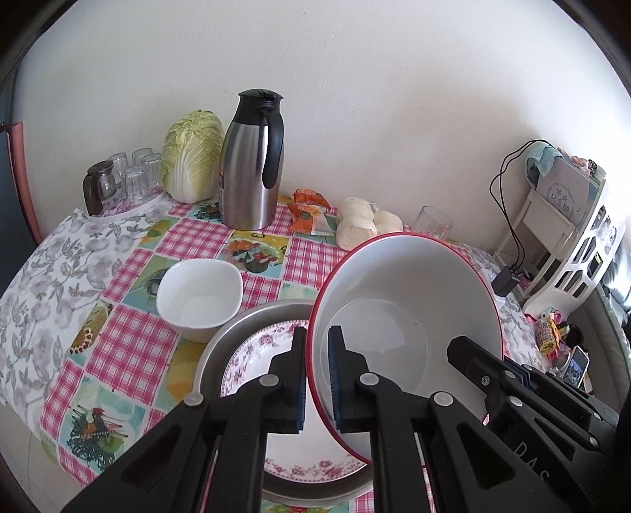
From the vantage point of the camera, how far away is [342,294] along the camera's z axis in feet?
0.44

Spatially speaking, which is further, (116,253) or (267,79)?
(267,79)

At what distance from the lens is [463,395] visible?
4.34 inches

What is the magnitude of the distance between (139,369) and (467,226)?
88.5 cm

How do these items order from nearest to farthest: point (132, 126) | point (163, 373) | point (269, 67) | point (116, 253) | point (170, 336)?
point (163, 373) → point (170, 336) → point (116, 253) → point (269, 67) → point (132, 126)

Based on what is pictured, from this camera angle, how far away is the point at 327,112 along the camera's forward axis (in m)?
0.49

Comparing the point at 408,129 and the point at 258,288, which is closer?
the point at 258,288

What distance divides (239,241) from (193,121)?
0.882ft

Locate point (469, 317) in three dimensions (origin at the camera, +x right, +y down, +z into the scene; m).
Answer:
(0.096, 0.028, 0.125)

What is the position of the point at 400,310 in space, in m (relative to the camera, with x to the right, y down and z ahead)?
(0.058, 0.027, 0.155)

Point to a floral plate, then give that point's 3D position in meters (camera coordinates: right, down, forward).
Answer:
[252,355], at (-0.067, 0.091, 0.246)

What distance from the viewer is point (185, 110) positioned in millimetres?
468

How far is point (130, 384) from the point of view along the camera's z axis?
0.21 meters

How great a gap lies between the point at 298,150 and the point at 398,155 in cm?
25.7

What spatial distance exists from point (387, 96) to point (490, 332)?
56.7cm

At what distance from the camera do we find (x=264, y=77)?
0.43 meters

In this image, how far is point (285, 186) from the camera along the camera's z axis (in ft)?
2.06

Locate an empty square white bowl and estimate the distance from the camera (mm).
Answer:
(198, 294), 332 mm

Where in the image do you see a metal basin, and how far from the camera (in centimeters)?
(221, 347), 23.1 centimeters

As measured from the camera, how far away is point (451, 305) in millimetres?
134
